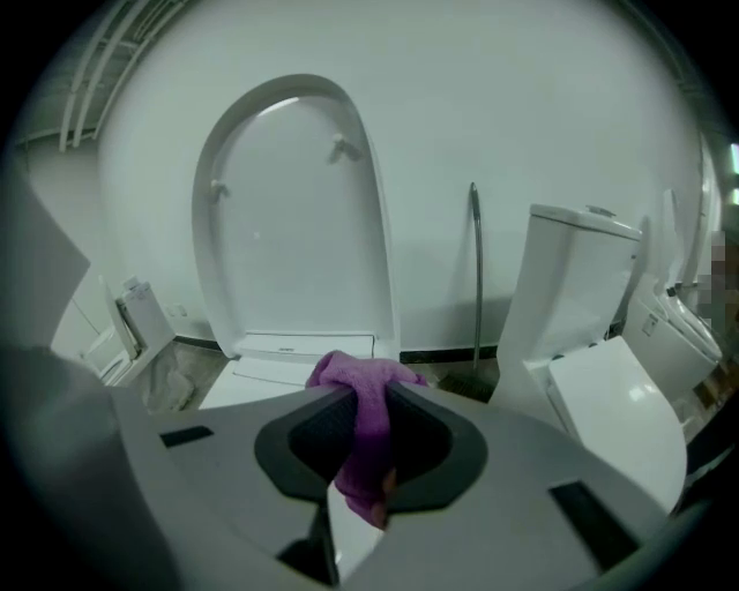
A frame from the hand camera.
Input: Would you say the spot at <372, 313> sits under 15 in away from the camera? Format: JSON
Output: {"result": true}
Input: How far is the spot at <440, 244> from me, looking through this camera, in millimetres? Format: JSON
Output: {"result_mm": 557}
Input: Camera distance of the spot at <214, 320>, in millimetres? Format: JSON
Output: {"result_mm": 298}
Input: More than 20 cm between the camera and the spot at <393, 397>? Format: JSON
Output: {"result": false}
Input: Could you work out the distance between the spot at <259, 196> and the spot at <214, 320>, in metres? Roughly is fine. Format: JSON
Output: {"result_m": 0.27}
